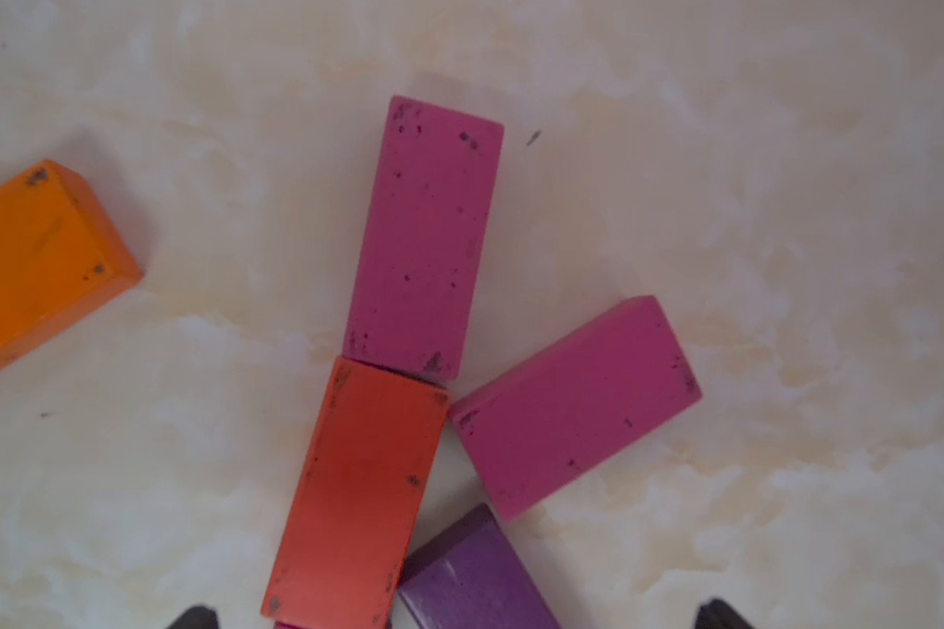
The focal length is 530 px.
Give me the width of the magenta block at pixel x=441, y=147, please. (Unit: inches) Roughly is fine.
1
